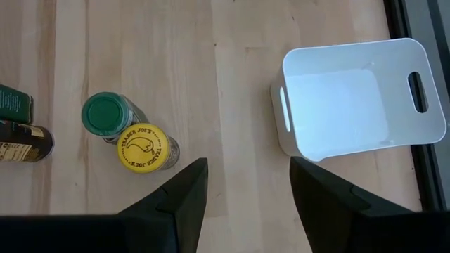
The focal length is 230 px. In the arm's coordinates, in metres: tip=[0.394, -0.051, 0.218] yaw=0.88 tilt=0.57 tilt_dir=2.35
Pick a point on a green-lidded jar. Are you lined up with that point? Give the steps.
Green-lidded jar: pixel (105, 114)
Where the gripper would land: (223, 172)
Gap right in the picture ≈ -0.121 m
Gap up in the picture ≈ 0.053 m
Picture right, in the arm's axes = (cos(yaw), sin(yaw)) = (cos(0.88), sin(0.88)) = (0.637, 0.771)
Picture up, in the arm's axes = (-sin(yaw), cos(yaw)) = (-0.771, 0.637)
Move = gap right * picture right + gap up * picture up = -0.121 * (0.637, 0.771) + 0.053 * (-0.771, 0.637) = (-0.118, -0.060) m
Target = tip + move = (0.394, -0.051) + (-0.118, -0.060) = (0.276, -0.111) m
Distance to move = sqrt((-0.118)^2 + (-0.060)^2) = 0.132 m
Lined up (within 0.02 m)? 0.132 >= 0.02, so no
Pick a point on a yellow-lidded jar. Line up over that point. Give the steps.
Yellow-lidded jar: pixel (146, 148)
Where the gripper would land: (223, 172)
Gap right in the picture ≈ -0.080 m
Gap up in the picture ≈ 0.021 m
Picture right, in the arm's axes = (cos(yaw), sin(yaw)) = (cos(0.88), sin(0.88)) = (0.637, 0.771)
Picture up, in the arm's axes = (-sin(yaw), cos(yaw)) = (-0.771, 0.637)
Move = gap right * picture right + gap up * picture up = -0.080 * (0.637, 0.771) + 0.021 * (-0.771, 0.637) = (-0.067, -0.048) m
Target = tip + move = (0.394, -0.051) + (-0.067, -0.048) = (0.327, -0.099) m
Distance to move = sqrt((-0.067)^2 + (-0.048)^2) = 0.082 m
Already lined up (within 0.02 m)? 0.082 >= 0.02, so no
